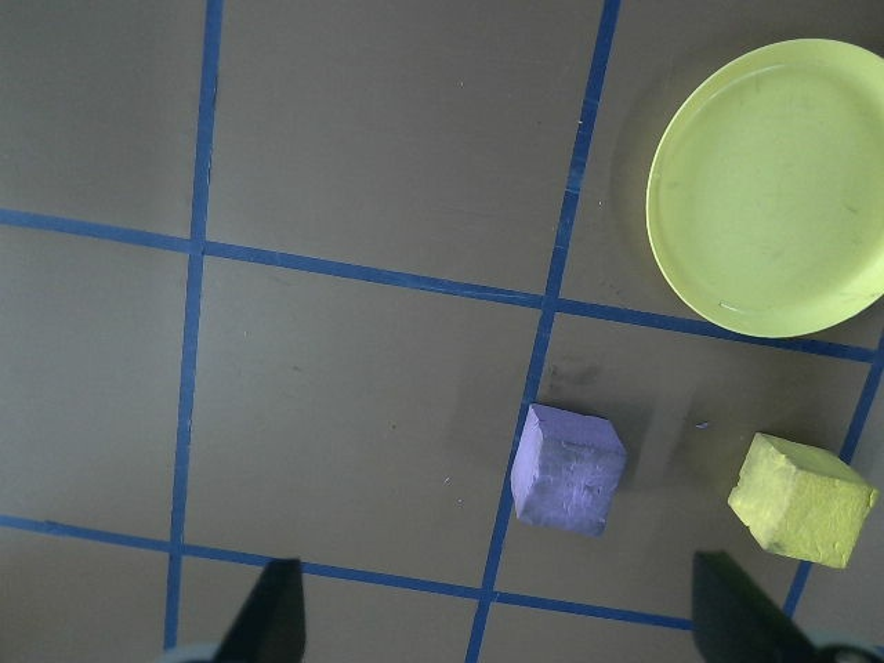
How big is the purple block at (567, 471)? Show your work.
Physical size ~ 7.8 cm
Opposite edges: (556, 526), (580, 414)
Apparent size = sqrt((580 - 556)**2 + (526 - 414)**2) = 115 px
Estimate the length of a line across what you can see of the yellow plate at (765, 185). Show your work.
Physical size ~ 18.1 cm
Opposite edges: (765, 47), (765, 336)
Apparent size = 336 - 47 = 289 px
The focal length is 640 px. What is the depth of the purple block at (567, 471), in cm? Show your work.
Distance = focal length * physical size / apparent size = 640 * 7.8 / 115 = 43.4 cm
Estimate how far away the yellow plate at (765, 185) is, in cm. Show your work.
Distance = focal length * physical size / apparent size = 640 * 18.1 / 289 = 40.1 cm
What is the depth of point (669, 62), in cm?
39.7
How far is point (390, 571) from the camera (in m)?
0.50
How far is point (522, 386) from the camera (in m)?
0.46
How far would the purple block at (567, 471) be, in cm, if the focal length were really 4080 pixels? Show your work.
Distance = focal length * physical size / apparent size = 4080 * 7.8 / 115 = 276.7 cm
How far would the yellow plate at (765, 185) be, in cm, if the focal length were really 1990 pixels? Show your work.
Distance = focal length * physical size / apparent size = 1990 * 18.1 / 289 = 124.6 cm
